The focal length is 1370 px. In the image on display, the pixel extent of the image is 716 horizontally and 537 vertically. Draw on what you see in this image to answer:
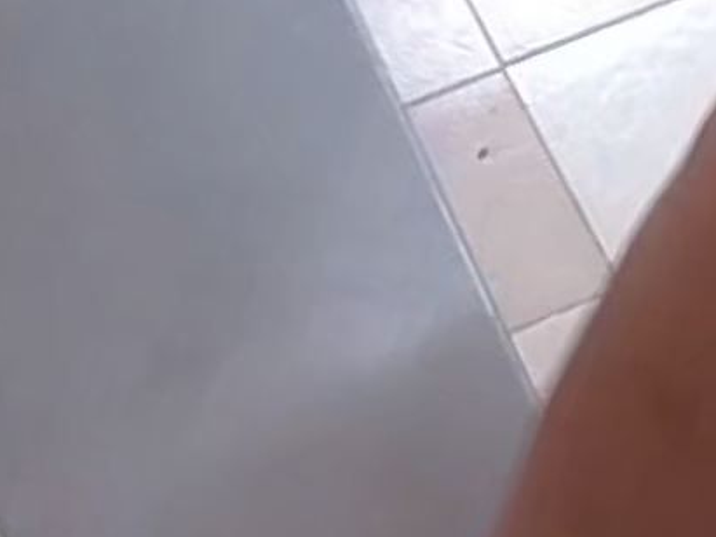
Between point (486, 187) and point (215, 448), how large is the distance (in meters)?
0.990

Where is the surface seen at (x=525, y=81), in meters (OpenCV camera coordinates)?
(0.195, -0.219, 1.575)

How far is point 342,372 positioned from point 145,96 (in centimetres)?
16.6

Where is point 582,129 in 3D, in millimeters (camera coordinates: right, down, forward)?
(257, -158, 1543)

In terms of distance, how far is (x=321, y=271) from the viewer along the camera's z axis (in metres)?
0.582

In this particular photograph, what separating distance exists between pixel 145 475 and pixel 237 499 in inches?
1.49

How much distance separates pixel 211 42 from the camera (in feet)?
2.083

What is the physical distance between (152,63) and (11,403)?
17.1 centimetres

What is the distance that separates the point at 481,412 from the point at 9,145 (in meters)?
0.245

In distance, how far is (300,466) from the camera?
54.2cm

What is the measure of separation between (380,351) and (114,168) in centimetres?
14.9

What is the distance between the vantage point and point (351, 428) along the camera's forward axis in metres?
0.546

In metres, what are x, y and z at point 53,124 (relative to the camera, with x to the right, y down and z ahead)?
(-0.137, -0.065, 0.624)

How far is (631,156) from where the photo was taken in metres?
1.519

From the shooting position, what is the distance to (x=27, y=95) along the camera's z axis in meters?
0.632

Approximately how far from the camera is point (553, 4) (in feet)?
5.306

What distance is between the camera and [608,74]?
5.117 ft

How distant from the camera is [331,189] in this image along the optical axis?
0.600 m
